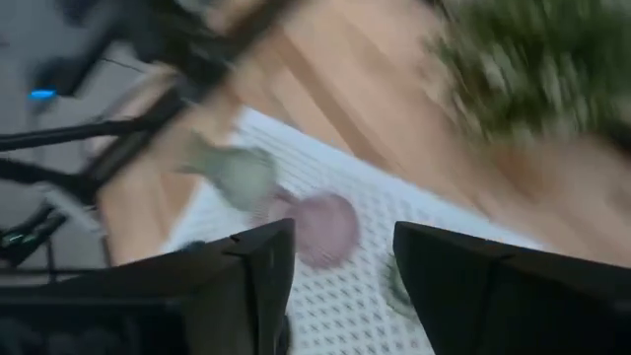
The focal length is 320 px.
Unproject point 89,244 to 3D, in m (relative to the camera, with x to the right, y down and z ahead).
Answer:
(-0.469, 0.134, 0.656)

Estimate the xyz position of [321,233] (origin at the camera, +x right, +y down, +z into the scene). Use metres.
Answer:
(0.004, 0.042, 0.250)

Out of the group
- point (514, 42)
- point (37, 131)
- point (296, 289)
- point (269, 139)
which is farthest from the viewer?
point (37, 131)

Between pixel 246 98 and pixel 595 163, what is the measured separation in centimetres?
50.6

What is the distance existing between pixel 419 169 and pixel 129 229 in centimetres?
54.8

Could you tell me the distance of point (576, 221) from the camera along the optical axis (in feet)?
1.098

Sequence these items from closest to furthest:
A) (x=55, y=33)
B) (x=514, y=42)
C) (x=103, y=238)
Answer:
(x=514, y=42) → (x=103, y=238) → (x=55, y=33)

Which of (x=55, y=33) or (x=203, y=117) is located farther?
(x=55, y=33)

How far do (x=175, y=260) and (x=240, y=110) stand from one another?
552mm

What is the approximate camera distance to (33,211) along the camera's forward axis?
2.475 feet

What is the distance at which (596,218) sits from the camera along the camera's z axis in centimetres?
32.8

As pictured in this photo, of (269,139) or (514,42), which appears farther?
(269,139)

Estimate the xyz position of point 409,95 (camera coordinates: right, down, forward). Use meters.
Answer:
(0.132, -0.119, 0.452)

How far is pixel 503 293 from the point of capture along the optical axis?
0.060 metres

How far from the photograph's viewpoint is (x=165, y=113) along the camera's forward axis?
25.30 inches

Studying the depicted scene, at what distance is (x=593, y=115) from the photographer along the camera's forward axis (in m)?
0.222

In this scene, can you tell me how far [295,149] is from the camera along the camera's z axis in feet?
1.054

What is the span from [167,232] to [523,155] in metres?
0.563

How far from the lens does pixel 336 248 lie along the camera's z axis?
0.261 metres

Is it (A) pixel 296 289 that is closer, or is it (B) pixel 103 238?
(A) pixel 296 289

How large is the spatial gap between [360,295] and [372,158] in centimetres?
23.0

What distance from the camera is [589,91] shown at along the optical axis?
21.8cm

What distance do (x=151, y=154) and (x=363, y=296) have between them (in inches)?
22.10
